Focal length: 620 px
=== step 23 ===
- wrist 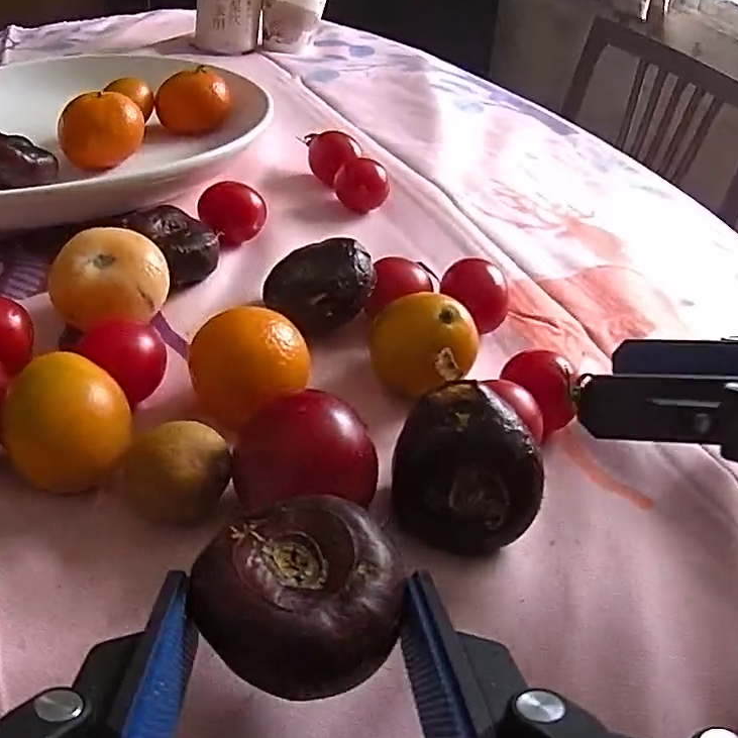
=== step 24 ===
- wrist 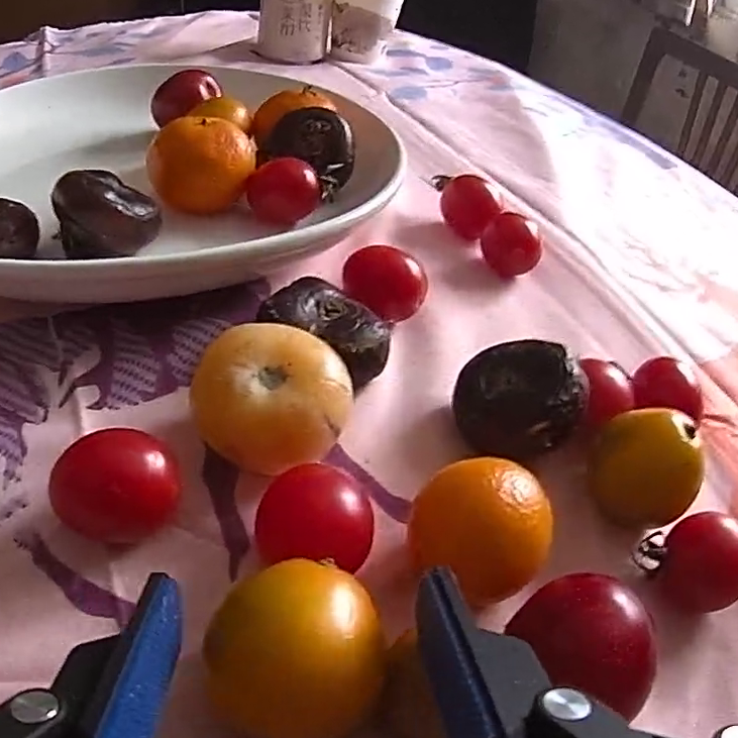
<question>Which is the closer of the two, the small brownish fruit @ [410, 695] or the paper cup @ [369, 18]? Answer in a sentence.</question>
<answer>The small brownish fruit is closest.</answer>
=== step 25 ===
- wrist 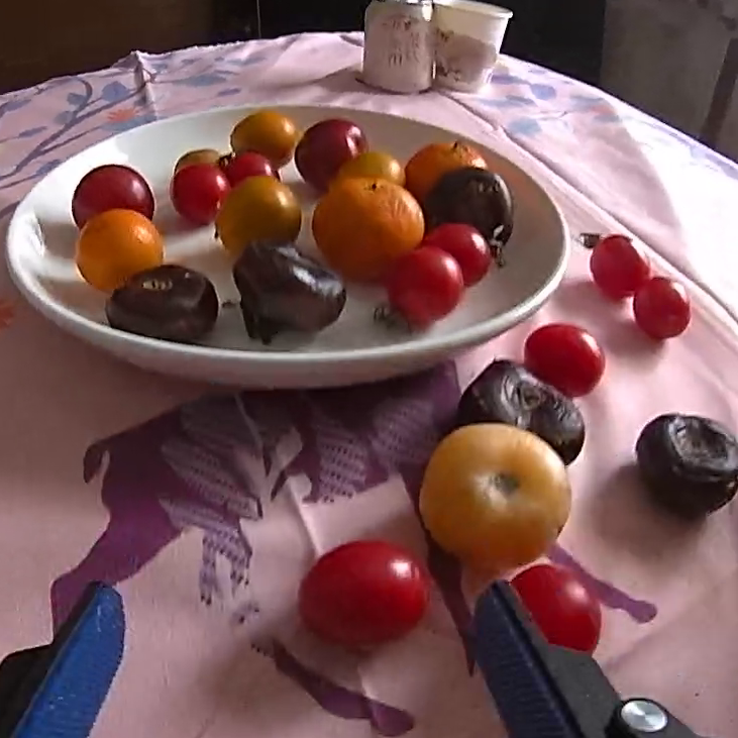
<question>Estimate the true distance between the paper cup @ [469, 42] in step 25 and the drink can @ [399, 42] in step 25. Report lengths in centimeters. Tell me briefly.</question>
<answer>Roughly 6.7cm.</answer>
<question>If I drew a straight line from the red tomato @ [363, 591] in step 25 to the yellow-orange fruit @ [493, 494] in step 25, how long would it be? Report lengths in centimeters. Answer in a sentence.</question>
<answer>It comes to 4.5cm.</answer>
